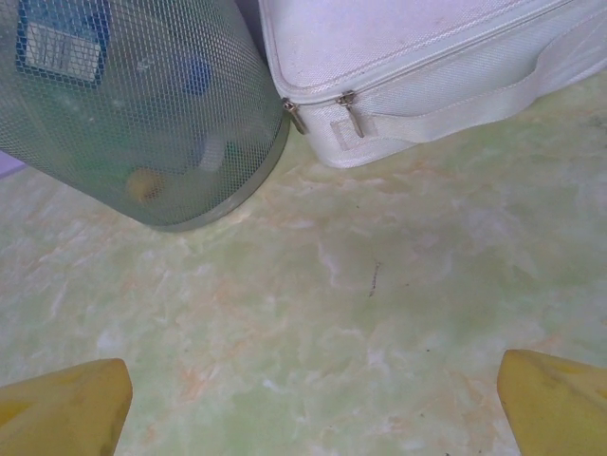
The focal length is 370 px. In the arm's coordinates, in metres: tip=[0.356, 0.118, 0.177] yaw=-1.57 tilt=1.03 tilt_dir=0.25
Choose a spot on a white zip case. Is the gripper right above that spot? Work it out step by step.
White zip case: pixel (377, 78)
Going straight down, the gripper lands at: (419, 418)
Error right in the picture ≈ 0.021 m, ignoring height (the point only appears left of the landing spot because of the viewpoint)
Error up in the picture ≈ 0.190 m
Picture right, in the arm's axes = (cos(yaw), sin(yaw)) = (cos(-1.57), sin(-1.57)) = (0.001, -1.000)
Picture up, in the arm's axes = (-sin(yaw), cos(yaw)) = (1.000, 0.001)
Move = error right × picture right + error up × picture up = 0.021 × (0.001, -1.000) + 0.190 × (1.000, 0.001) = (0.190, -0.021) m
New position = tip + move = (0.356, 0.118) + (0.190, -0.021) = (0.546, 0.097) m
Distance to move = √(0.190² + (-0.021)²) = 0.191 m
Lined up (within 0.02 m)? 0.191 ≥ 0.02, so no
